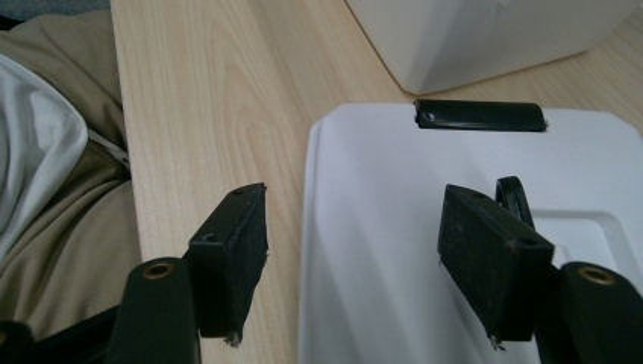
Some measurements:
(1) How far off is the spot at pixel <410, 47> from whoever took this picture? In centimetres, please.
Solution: ~18.0 centimetres
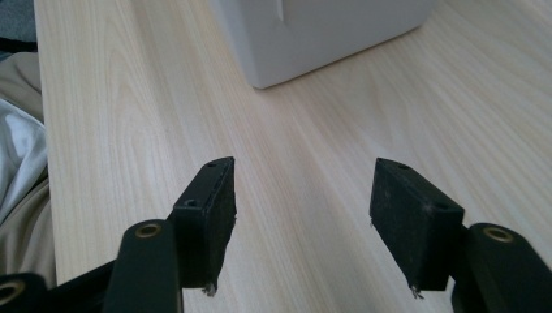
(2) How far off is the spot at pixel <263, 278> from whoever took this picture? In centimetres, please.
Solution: ~17.1 centimetres
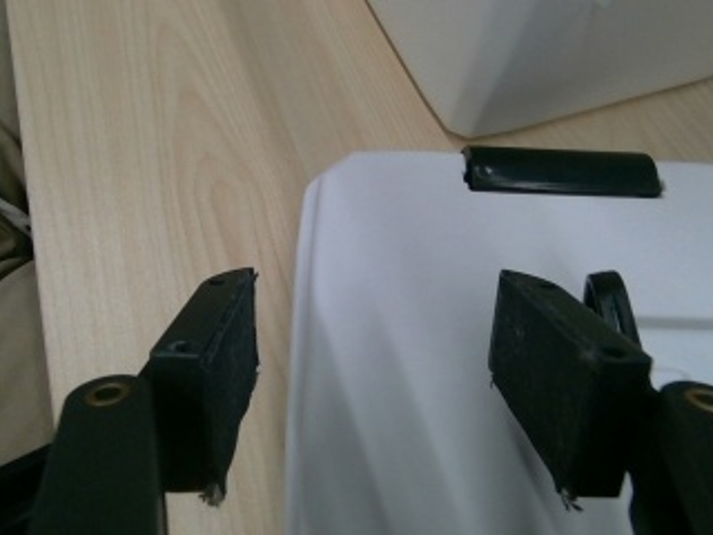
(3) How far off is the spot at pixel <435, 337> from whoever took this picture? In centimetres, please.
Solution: ~14.2 centimetres
